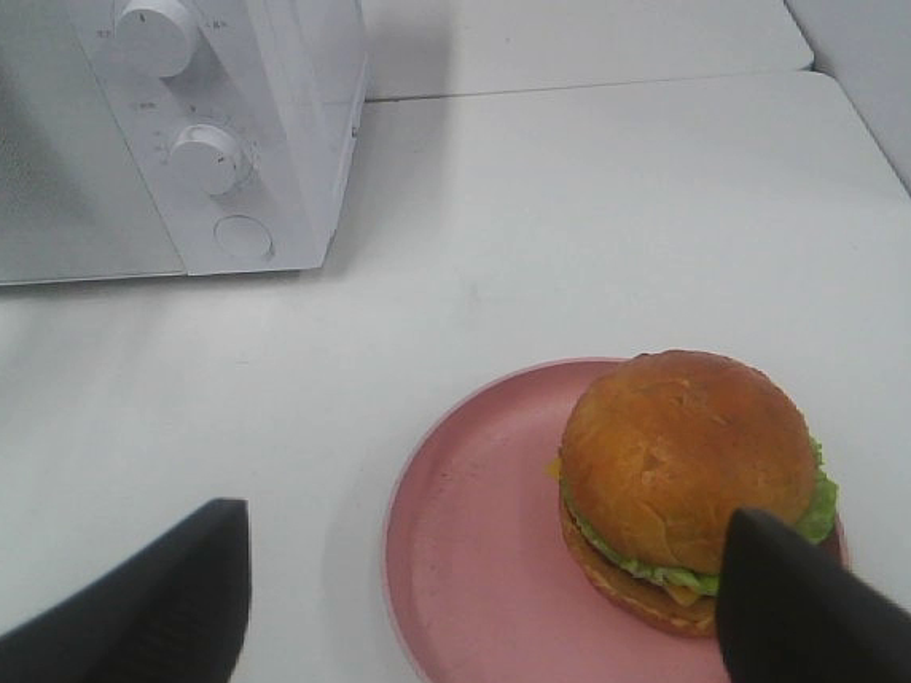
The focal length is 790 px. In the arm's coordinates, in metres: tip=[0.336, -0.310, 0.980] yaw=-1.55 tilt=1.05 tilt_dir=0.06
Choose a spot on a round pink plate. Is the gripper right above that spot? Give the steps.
Round pink plate: at (475, 591)
Spot straight below the gripper: below the image
Gap right in the image ≈ -0.020 m
Gap up in the image ≈ 0.095 m
Image right, in the arm's axes = (cos(yaw), sin(yaw)) = (cos(-1.55), sin(-1.55)) = (0.021, -1.000)
Image up, in the arm's axes = (-sin(yaw), cos(yaw)) = (1.000, 0.021)
Move = gap right × image right + gap up × image up = -0.020 × (0.021, -1.000) + 0.095 × (1.000, 0.021) = (0.095, 0.022) m
New position = tip + move = (0.336, -0.310) + (0.095, 0.022) = (0.431, -0.288) m
Distance to move = √(0.095² + 0.022²) = 0.098 m
Lined up (within 0.02 m)? 0.098 ≥ 0.02, so no
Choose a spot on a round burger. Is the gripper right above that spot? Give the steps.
Round burger: at (690, 478)
Spot straight below the gripper: below the image
Gap right in the image ≈ 0.069 m
Gap up in the image ≈ 0.102 m
Image right, in the arm's axes = (cos(yaw), sin(yaw)) = (cos(-1.55), sin(-1.55)) = (0.021, -1.000)
Image up, in the arm's axes = (-sin(yaw), cos(yaw)) = (1.000, 0.021)
Move = gap right × image right + gap up × image up = 0.069 × (0.021, -1.000) + 0.102 × (1.000, 0.021) = (0.103, -0.067) m
New position = tip + move = (0.336, -0.310) + (0.103, -0.067) = (0.439, -0.377) m
Distance to move = √(0.103² + (-0.067)²) = 0.123 m
Lined up (within 0.02 m)? 0.123 ≥ 0.02, so no
